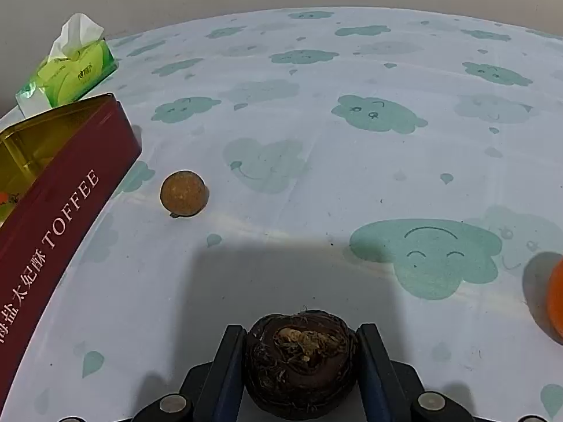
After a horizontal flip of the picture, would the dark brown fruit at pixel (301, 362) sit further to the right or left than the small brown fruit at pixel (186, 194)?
left
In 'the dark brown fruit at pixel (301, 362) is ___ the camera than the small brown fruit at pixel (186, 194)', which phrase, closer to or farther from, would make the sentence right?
closer to
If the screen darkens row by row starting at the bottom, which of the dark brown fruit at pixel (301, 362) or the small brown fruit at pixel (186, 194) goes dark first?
the dark brown fruit
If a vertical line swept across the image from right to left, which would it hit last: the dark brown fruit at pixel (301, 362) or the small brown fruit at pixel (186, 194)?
the small brown fruit
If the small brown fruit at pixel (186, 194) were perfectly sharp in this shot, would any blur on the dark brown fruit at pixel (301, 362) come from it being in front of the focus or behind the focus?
in front of the focus
